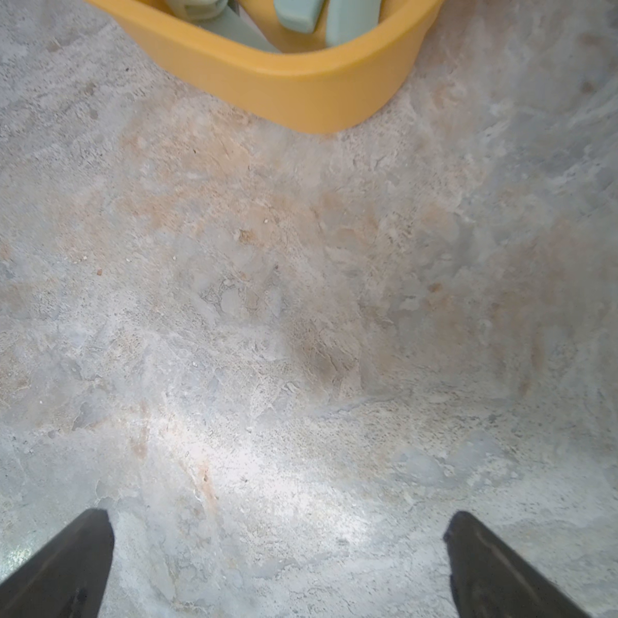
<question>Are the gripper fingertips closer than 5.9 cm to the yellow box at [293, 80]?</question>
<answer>no</answer>
